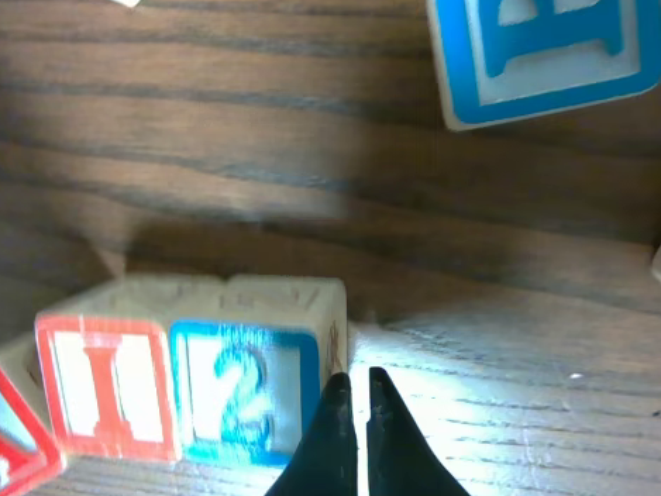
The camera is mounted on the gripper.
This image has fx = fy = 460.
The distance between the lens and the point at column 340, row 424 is 7.2 cm.
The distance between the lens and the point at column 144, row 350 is 8.9 cm.
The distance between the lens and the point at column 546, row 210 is 9.8 cm.
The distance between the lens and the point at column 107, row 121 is 11.4 cm.
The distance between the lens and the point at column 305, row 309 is 9.3 cm.
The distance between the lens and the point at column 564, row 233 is 9.8 cm.
